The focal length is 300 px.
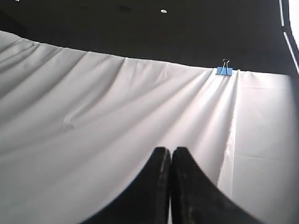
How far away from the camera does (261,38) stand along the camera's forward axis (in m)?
2.16

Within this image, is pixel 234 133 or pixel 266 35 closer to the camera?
pixel 234 133

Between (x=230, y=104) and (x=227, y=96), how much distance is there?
0.082 ft

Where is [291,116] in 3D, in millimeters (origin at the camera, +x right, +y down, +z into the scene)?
(426, 13, 894)

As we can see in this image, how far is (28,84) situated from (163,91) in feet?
1.43

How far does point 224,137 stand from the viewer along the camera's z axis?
0.90m

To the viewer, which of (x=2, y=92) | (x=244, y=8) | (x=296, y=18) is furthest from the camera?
(x=244, y=8)

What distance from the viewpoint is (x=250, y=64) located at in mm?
2289

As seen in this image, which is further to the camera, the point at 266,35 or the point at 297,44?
the point at 266,35

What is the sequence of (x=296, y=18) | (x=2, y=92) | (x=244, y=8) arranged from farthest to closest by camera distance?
1. (x=244, y=8)
2. (x=2, y=92)
3. (x=296, y=18)

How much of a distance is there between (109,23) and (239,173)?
219.2 centimetres

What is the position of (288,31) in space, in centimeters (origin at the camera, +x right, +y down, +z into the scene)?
(42.4, -24.7, 89.5)

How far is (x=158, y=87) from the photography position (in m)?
0.96

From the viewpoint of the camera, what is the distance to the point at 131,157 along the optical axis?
35.38 inches

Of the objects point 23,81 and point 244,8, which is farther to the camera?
point 244,8

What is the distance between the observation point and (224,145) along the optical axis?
894 mm

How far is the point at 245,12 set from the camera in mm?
2061

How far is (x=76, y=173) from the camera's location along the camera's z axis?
2.923ft

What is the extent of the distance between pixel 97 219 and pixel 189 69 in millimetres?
928

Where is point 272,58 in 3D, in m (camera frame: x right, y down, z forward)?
(0.941, -0.412, 2.252)

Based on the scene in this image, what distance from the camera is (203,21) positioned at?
2.38m

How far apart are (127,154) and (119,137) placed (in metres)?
0.06

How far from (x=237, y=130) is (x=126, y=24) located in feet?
6.68
